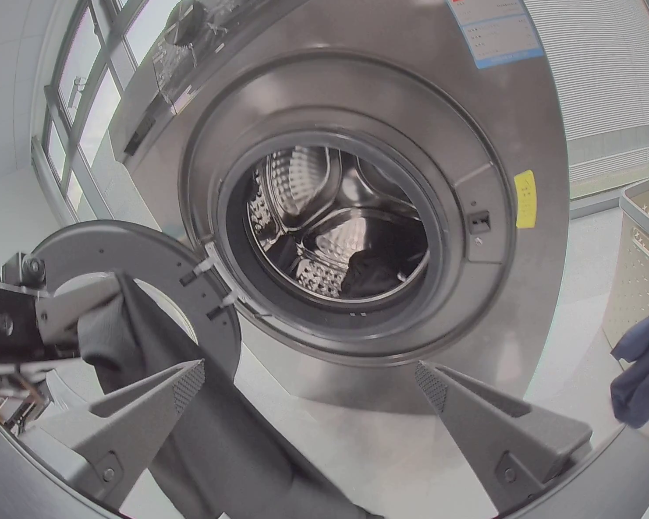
> Check whether the distance from the camera to the point at [296, 210] exceeds 50 centimetres. Answer yes or no.
yes
> Is the point at [387, 85] nearer to the camera than the point at [395, 195], or the other way round?
the point at [387, 85]
> The point at [269, 289] and the point at [307, 366]: which is further from the camera?
the point at [307, 366]
> Is the point at [295, 81] nearer than 10 centimetres to the camera or not? Answer yes or no.
no
> Estimate depth: the point at [301, 413]. Give it in centimeters. Roughly is fine.
58 centimetres
